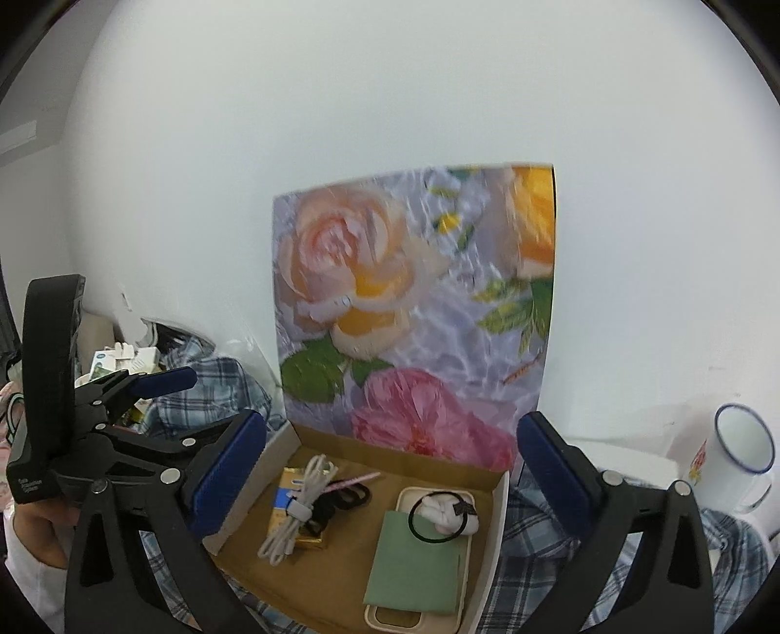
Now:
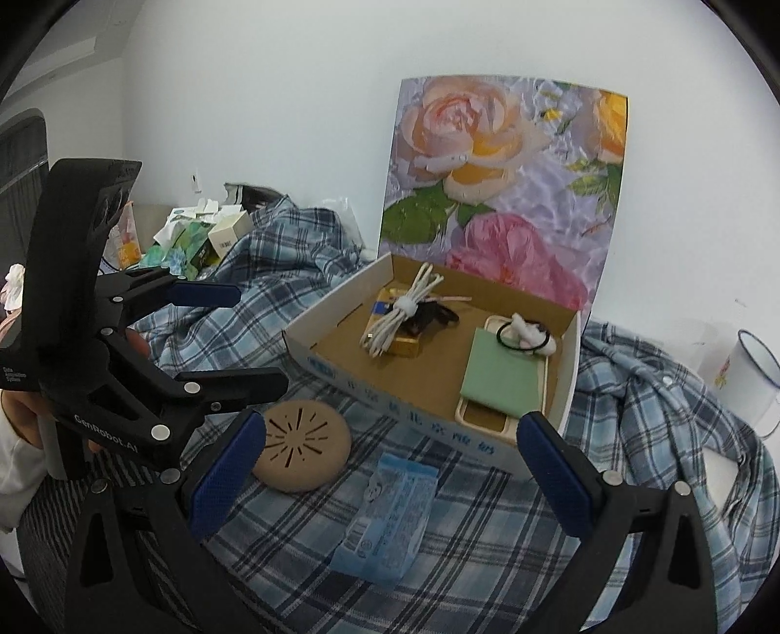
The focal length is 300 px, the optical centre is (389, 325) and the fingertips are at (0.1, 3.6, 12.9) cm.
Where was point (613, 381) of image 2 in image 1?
[552, 544]
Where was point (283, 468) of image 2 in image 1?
out of view
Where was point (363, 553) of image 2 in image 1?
out of view
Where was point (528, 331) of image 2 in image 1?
[442, 519]
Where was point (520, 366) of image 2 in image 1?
[435, 556]
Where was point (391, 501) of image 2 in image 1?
out of view
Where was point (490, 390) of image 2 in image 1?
[400, 592]
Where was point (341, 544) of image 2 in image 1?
out of view
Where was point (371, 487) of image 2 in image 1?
out of view
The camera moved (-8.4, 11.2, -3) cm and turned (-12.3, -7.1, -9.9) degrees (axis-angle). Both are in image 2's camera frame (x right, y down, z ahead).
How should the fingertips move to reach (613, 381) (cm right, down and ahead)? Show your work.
Match in image 1: (552, 544)
Lens distortion: too large to triangulate
Estimated depth ≈ 22.3 cm
Right of the camera ≈ 21.3 cm
Down from the camera ≈ 5.3 cm
Offset = (right, down, depth) - fingertips = (21.3, 5.3, 22.3) - (0.1, 3.6, 12.9) = (21.2, 1.7, 9.4) cm
Between the fingers? no
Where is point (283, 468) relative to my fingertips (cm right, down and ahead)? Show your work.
Match in image 1: out of view, so can't triangulate
Estimated depth ≈ 17.8 cm
Right of the camera ≈ -7.2 cm
Down from the camera ≈ 9.7 cm
Offset = (right, down, depth) - fingertips = (-7.2, 9.7, 17.8) - (0.1, 3.6, 12.9) = (-7.3, 6.1, 4.9) cm
Between the fingers? no
